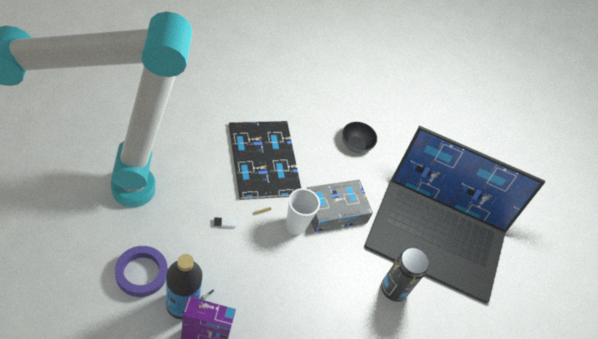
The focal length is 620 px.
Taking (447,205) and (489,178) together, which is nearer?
(489,178)

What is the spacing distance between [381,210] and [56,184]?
2.566 ft

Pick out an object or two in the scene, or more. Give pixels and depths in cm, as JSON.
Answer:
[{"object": "book", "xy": [264, 159], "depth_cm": 157.4}, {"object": "laptop", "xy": [451, 211], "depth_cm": 159.2}, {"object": "plug", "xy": [225, 222], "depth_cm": 145.5}, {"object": "bowl", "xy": [359, 137], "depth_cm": 168.5}]

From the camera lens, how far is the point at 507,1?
7.090 feet

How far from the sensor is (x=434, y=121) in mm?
1774

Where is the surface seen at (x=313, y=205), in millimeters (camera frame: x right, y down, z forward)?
(34, 84, 1445)

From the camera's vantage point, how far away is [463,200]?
1.56m

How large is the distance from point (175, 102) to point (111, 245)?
1.445 feet

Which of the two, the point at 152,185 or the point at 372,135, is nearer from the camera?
the point at 152,185

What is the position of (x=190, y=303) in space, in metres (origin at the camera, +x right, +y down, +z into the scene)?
(-0.205, 0.253, 1.176)

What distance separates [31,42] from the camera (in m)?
1.13

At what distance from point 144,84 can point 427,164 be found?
734mm

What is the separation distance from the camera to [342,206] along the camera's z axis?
4.900 ft

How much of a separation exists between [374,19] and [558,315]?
1.03m

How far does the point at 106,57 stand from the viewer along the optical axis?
109.4cm

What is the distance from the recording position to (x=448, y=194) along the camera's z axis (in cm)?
157.1

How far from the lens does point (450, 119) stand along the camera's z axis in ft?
5.88

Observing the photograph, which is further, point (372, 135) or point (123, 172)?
point (372, 135)
